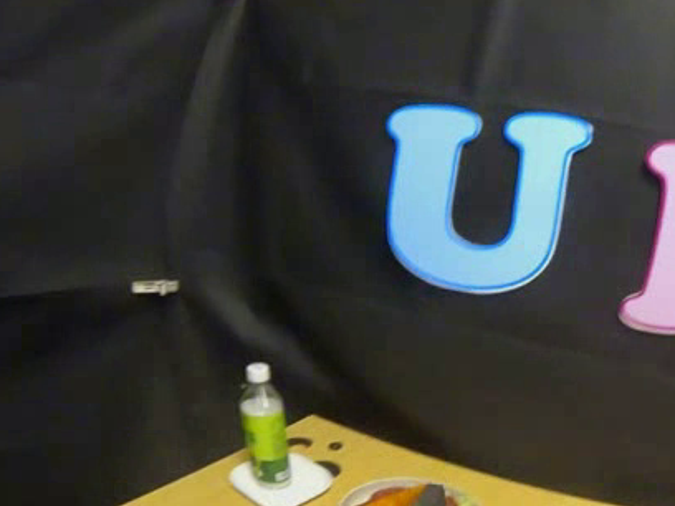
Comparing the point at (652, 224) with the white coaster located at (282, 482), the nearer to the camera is the point at (652, 224).
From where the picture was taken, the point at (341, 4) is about 88 centimeters away.
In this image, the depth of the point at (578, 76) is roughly 66 centimeters.
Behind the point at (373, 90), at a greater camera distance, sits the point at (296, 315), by 16 centimeters.
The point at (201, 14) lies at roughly 100 centimeters from the camera.
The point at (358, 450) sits 90 centimeters from the camera.
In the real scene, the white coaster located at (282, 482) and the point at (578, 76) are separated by 79 centimeters, point to point.
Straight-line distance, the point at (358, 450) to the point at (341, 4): 88 centimeters.
